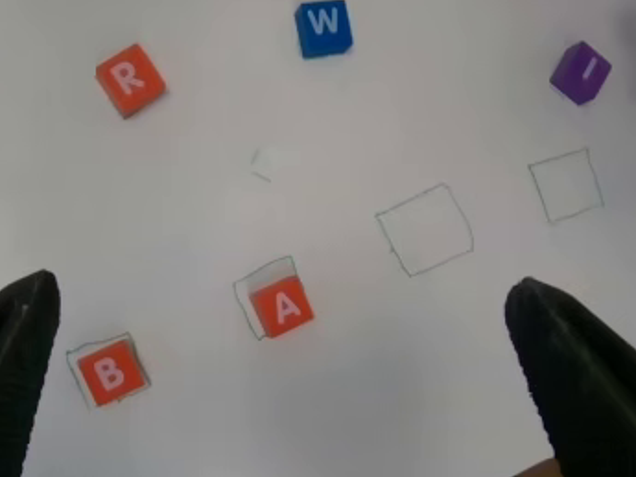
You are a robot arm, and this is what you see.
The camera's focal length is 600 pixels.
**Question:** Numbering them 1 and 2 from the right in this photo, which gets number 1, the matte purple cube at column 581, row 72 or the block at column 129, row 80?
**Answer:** the matte purple cube

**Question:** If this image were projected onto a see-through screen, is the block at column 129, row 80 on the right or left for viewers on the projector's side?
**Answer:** left

